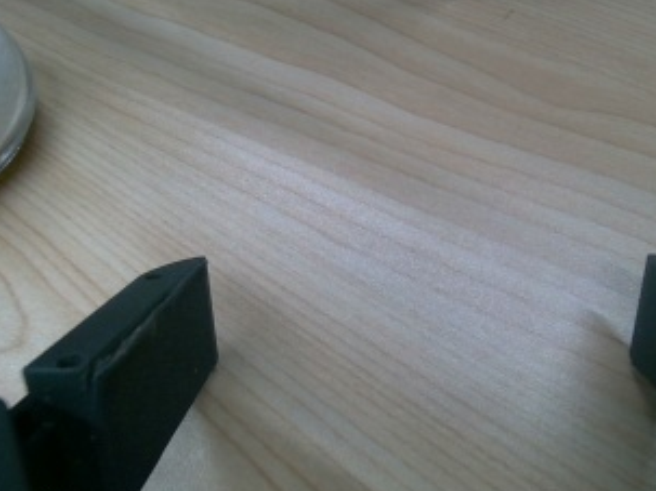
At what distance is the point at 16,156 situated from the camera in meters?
0.123

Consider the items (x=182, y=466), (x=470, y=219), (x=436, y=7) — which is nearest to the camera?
(x=182, y=466)

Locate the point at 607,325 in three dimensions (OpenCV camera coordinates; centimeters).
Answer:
(5.4, 1.6, 8.6)

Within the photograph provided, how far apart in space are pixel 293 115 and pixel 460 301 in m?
0.063

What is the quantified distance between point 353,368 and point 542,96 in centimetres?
8.4

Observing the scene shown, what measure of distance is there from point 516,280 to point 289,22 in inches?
3.91

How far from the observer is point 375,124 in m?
0.116

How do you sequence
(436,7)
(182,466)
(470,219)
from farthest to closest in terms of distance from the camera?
(436,7), (470,219), (182,466)

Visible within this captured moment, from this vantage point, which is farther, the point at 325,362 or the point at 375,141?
the point at 375,141

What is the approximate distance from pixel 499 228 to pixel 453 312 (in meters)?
0.022

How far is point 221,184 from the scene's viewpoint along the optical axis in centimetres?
11.2

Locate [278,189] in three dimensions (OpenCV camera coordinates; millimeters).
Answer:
(-11, -13, 110)

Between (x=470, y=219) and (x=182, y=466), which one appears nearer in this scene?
(x=182, y=466)

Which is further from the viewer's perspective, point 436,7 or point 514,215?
point 436,7

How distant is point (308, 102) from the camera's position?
0.122 m

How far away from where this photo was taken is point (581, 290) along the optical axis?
3.53 inches

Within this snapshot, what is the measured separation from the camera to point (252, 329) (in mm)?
94

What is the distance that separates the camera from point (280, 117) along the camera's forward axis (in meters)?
0.121

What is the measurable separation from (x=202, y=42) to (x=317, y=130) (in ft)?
0.162

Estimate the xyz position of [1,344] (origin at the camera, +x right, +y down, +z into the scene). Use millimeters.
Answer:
(-63, 19, 99)

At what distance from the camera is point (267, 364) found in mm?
91

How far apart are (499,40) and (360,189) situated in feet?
0.208

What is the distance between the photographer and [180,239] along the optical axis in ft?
0.349
